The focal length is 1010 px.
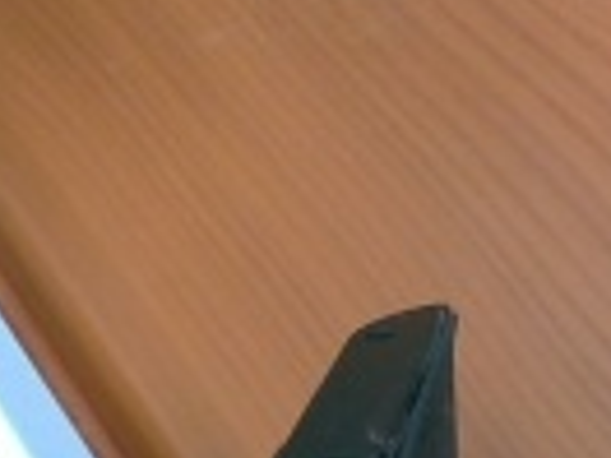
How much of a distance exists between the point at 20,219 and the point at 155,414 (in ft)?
0.137

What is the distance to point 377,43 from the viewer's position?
19.1cm

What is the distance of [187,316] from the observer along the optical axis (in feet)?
0.531

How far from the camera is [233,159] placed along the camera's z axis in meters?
0.179

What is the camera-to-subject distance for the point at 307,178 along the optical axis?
0.175m

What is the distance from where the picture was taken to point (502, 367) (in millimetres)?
150

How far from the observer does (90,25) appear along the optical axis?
0.199 metres

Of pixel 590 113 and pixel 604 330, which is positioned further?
pixel 590 113

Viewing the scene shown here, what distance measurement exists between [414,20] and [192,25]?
40mm

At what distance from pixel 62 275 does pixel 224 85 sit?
0.145ft

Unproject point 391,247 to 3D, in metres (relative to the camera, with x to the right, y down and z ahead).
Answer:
(0.014, 0.003, 0.165)

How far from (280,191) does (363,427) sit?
0.323 feet

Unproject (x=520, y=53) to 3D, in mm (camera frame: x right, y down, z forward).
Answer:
(40, -33, 186)

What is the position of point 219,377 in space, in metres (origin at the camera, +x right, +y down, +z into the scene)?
(-0.012, 0.022, 0.155)

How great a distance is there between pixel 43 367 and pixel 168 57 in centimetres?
6.8

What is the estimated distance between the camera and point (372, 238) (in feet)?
0.546

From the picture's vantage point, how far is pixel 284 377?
154 mm

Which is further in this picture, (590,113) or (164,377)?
(590,113)

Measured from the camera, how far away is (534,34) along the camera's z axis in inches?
7.42

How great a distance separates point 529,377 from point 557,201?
0.034m
